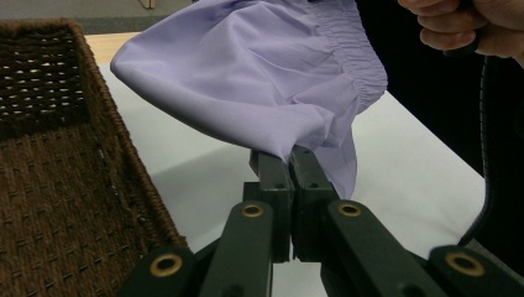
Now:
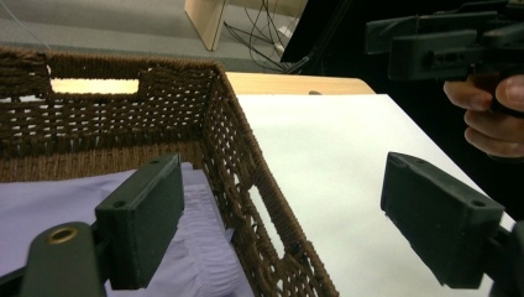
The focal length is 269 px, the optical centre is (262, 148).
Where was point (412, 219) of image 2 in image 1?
on the gripper
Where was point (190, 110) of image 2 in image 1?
[65, 87]
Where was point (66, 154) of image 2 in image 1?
out of view
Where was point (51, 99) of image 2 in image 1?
out of view
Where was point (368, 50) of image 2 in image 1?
moved
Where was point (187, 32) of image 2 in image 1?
out of view
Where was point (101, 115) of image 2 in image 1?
out of view
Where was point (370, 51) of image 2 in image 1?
moved
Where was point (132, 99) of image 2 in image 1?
out of view
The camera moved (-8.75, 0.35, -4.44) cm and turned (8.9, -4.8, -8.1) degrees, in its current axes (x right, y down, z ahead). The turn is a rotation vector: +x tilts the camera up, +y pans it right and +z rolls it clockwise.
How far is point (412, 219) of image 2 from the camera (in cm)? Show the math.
Same point in image 1: it moves with the camera, so can't triangulate
Depth ~ 8.0 cm
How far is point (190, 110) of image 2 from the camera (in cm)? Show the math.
Same point in image 1: (65, 87)
Lens distortion: small
Corrected for the turn = (65, 87) rotated by (-8.9, 4.8, 8.1) degrees = (109, 108)
Disparity in x = 109 - 190 = -81 px
Pixels from centre = 109 - 262 = -153 px
Depth = (focal length * move right - pixels from centre * move ahead) / disparity = (269 * (-8.75) - (-153) * (-4.44)) / (-81) = (-2353.75 - 679.32) / (-81) = -3033.07 / (-81) = 37.4 cm
